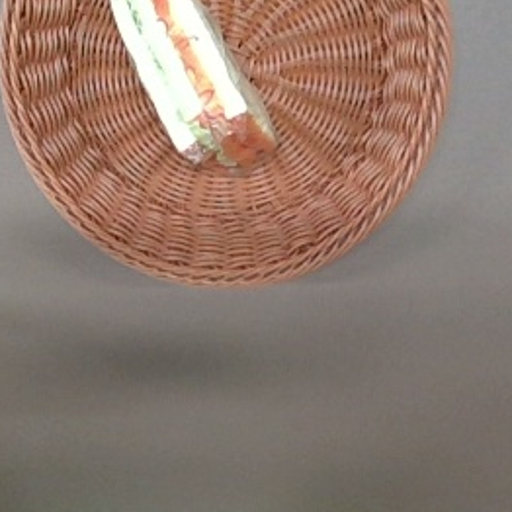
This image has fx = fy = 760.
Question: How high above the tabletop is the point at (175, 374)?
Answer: Roughly 0 mm

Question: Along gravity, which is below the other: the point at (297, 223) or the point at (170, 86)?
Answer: The point at (297, 223)

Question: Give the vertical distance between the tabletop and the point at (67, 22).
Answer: Roughly 17 mm

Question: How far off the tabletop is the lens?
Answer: Roughly 568 mm

